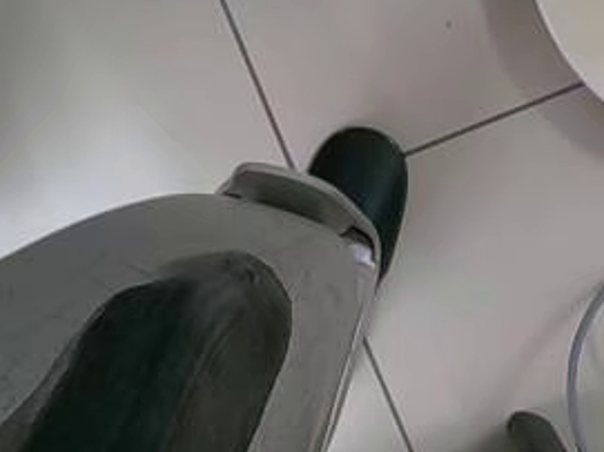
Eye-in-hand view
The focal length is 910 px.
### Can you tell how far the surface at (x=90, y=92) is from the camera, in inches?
~25.2 in.

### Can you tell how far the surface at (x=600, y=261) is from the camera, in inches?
~25.2 in.

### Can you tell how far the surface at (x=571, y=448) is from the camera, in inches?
~26.2 in.

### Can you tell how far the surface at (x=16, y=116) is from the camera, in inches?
~25.5 in.

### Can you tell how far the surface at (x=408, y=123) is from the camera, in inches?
~24.7 in.

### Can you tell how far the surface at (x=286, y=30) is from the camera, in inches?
~24.5 in.

